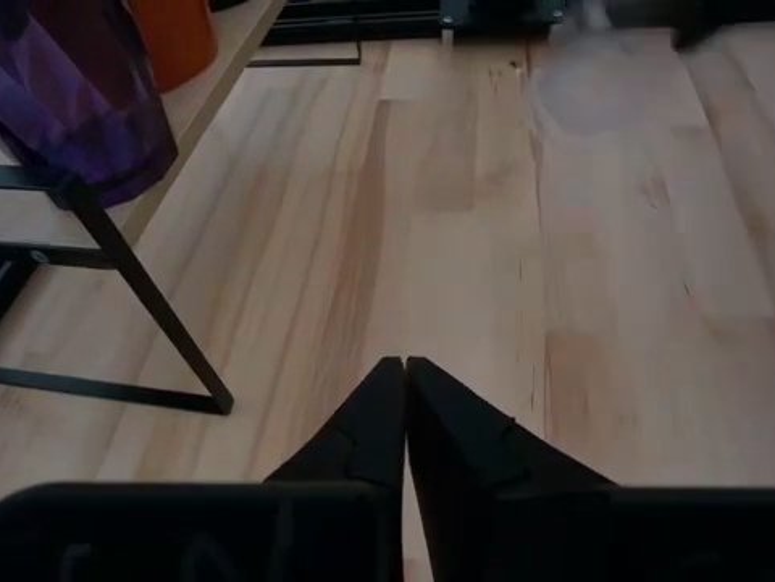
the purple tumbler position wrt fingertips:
11.9 centimetres left; 7.1 centimetres up; 9.5 centimetres forward.
